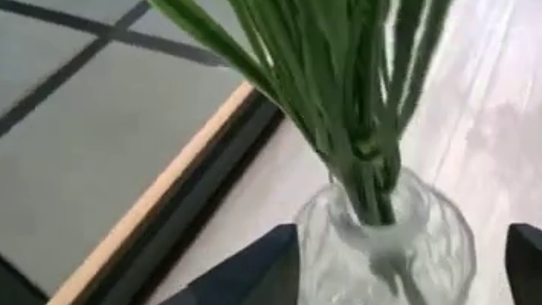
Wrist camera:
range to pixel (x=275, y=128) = 31.7 cm
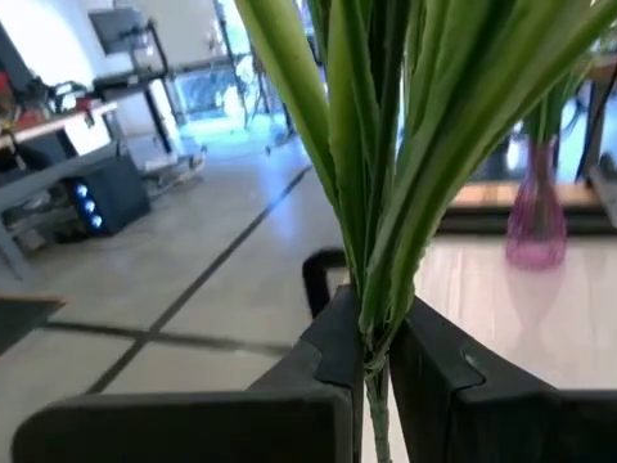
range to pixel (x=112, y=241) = 313.2 cm
